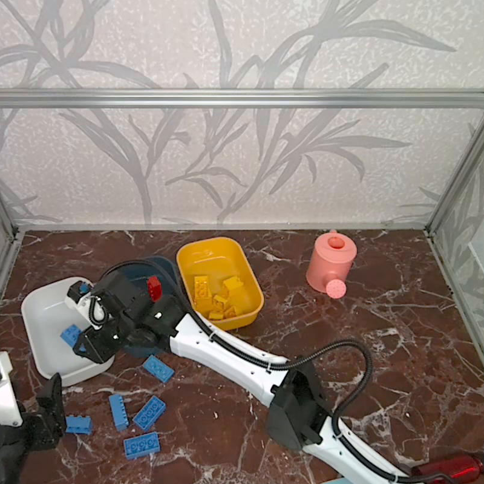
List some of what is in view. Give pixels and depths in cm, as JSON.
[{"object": "blue lego brick diagonal", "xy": [153, 409], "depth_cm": 88.6}, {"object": "blue lego brick", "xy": [143, 444], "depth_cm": 84.5}, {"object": "pink toy watering can", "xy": [334, 252], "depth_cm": 102.2}, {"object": "blue lego brick upright", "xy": [117, 400], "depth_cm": 89.4}, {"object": "blue lego brick", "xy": [161, 368], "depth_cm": 95.9}]
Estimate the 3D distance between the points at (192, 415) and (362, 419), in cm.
34.0
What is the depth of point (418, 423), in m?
0.89
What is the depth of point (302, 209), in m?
1.24
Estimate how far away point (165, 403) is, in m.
0.89
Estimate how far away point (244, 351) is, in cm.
65.2
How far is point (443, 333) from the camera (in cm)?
101.9
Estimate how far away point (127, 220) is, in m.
1.26
